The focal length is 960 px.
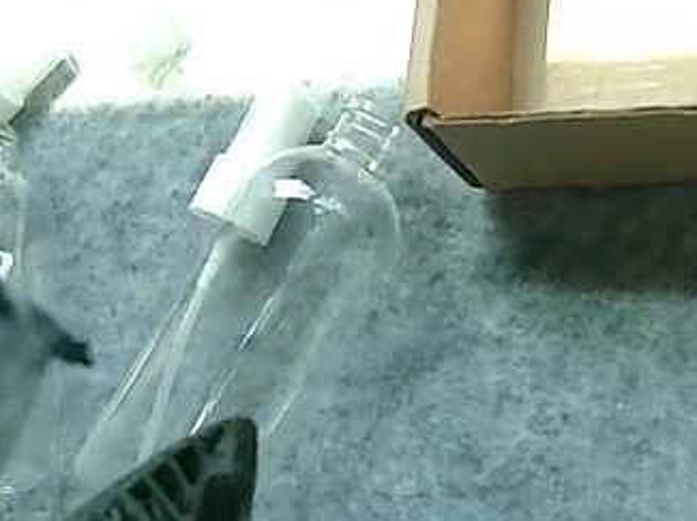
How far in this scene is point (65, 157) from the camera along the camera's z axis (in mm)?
312

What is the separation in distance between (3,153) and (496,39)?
0.517 feet

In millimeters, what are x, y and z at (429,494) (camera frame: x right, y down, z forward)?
(18, 53, 217)

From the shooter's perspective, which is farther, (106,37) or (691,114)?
(106,37)

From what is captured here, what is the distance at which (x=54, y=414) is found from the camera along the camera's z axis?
0.28 m

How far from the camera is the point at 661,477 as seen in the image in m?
0.20

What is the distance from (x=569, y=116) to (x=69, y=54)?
20.3 cm

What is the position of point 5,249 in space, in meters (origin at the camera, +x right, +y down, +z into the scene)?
(-0.106, -0.003, 0.298)

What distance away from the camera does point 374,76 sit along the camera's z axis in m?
0.26

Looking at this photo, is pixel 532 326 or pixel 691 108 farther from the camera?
pixel 532 326

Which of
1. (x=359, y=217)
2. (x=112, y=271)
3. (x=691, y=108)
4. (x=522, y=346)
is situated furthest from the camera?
(x=112, y=271)

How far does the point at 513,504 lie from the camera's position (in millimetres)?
207

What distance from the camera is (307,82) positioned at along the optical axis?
271 millimetres

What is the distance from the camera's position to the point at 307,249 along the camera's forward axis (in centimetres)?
25.4

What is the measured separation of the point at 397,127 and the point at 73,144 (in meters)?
0.12

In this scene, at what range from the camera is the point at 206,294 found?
26.6 cm

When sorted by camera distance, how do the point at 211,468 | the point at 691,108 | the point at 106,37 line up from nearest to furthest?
the point at 211,468 < the point at 691,108 < the point at 106,37

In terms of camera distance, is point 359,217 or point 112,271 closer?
point 359,217

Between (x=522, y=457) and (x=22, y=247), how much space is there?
0.588 ft

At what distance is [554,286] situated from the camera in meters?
0.22

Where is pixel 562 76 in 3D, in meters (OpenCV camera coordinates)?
(0.051, -0.044, 0.230)

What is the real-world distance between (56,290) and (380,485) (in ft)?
0.42

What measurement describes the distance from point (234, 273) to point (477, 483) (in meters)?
0.09
